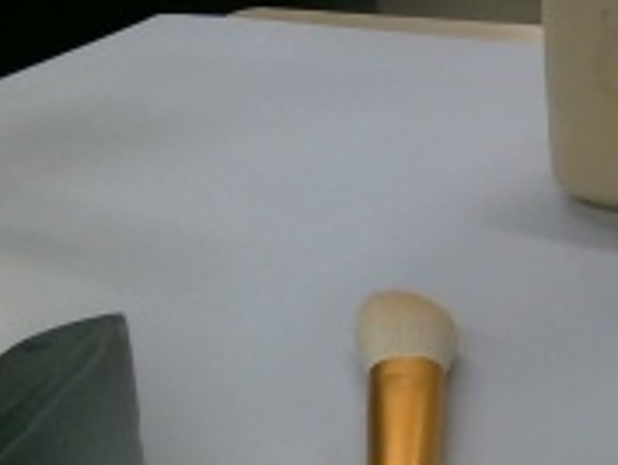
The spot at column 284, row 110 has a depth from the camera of 45.9 centimeters.
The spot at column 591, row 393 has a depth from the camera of 20.8 centimeters.
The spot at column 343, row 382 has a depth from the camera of 23.8 centimeters.
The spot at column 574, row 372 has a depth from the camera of 21.7 centimeters.
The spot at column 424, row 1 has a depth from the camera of 180.2 centimeters.
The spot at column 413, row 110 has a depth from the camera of 41.8 centimeters.
